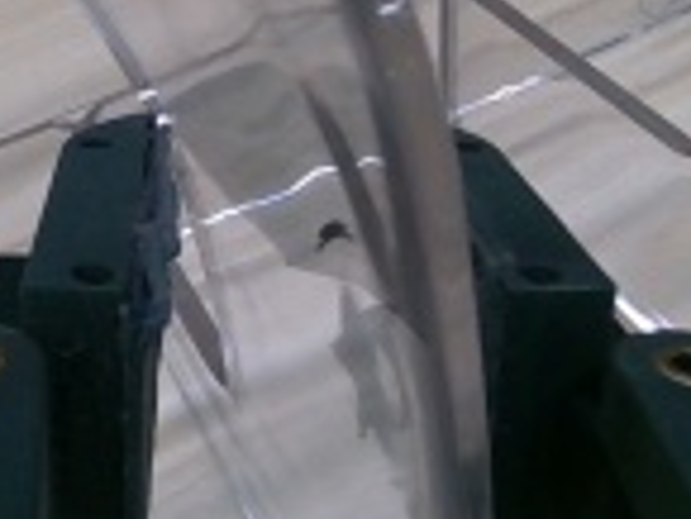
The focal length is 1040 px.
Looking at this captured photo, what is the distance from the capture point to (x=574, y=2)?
0.866 feet

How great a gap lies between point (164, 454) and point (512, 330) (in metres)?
0.122

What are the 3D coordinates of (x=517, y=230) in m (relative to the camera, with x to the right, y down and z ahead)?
(0.013, -0.003, 0.087)

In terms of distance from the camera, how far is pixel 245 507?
18.3 cm

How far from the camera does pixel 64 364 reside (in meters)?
0.077

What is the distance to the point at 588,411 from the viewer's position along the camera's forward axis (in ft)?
0.270

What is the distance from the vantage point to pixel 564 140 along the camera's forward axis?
0.770 feet

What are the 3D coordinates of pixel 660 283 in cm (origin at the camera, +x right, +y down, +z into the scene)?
(5.9, 0.4, 21.0)

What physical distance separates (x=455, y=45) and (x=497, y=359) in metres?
0.186

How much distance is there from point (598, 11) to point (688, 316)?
3.59 inches

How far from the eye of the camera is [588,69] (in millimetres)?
249

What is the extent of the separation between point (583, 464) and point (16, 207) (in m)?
0.173

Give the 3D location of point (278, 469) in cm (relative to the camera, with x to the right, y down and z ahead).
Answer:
(-1.2, 3.6, 18.4)

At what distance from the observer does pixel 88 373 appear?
3.06 inches

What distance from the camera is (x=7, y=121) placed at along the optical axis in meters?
0.246

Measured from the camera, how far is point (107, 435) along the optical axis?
7.9 centimetres
